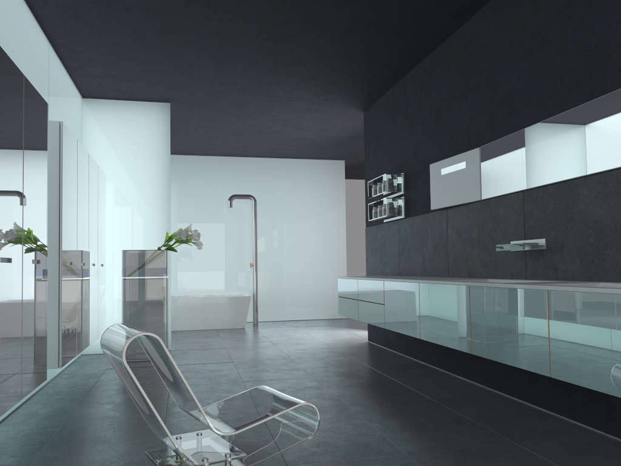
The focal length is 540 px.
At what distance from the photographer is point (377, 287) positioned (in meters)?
6.21

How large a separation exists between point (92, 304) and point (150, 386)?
4.64 ft

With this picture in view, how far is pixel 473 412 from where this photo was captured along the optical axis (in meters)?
4.44

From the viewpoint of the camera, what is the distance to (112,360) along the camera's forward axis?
3.26m

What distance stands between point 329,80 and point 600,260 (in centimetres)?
464

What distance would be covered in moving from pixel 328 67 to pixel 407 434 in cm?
475

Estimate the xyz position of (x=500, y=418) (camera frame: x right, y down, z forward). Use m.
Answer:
(1.50, 1.38, 4.27)

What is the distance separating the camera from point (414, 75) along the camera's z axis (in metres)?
6.97

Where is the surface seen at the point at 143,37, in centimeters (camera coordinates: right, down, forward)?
(-185, -229, 596)

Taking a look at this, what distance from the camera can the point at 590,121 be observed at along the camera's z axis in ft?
12.8

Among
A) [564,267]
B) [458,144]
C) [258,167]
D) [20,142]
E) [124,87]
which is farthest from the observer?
[258,167]

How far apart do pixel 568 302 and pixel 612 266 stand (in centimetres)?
87

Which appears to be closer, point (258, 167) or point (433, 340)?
point (433, 340)

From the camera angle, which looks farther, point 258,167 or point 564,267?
point 258,167

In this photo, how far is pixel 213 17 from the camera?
5508 millimetres

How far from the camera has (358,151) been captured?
11963mm

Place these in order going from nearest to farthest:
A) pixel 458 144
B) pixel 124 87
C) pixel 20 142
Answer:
pixel 20 142 → pixel 458 144 → pixel 124 87

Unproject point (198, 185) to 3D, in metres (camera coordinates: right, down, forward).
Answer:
(-2.51, -1.33, 12.06)

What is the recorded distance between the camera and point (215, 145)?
11.2m

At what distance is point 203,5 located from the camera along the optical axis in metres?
5.24

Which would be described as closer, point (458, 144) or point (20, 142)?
point (20, 142)

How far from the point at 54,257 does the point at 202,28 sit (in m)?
2.84

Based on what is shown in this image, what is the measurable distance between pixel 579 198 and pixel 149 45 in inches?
190
